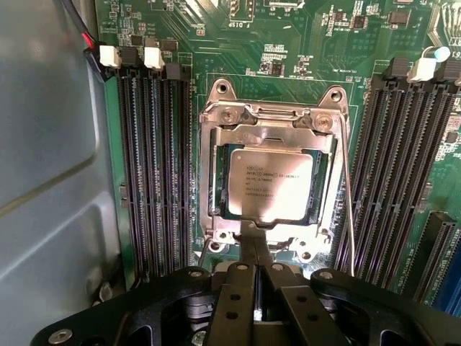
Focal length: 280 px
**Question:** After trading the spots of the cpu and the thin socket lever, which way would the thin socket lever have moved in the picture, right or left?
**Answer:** left

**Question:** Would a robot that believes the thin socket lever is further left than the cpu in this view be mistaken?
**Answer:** yes

